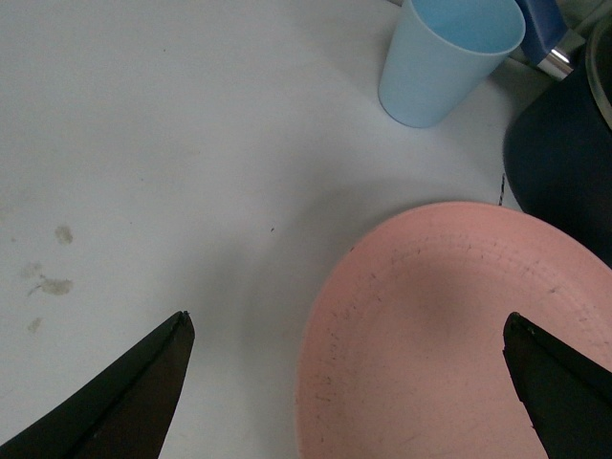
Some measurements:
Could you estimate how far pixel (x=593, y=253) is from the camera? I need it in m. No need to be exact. 0.24m.
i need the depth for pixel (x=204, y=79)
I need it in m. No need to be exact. Roughly 0.28m.
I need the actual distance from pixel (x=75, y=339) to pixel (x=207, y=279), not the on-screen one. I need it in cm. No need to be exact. Best guess: 7cm.
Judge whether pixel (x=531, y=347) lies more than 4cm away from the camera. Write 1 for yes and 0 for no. 1
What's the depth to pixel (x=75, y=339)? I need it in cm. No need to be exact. 20cm.
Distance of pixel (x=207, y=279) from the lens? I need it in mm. 225mm.
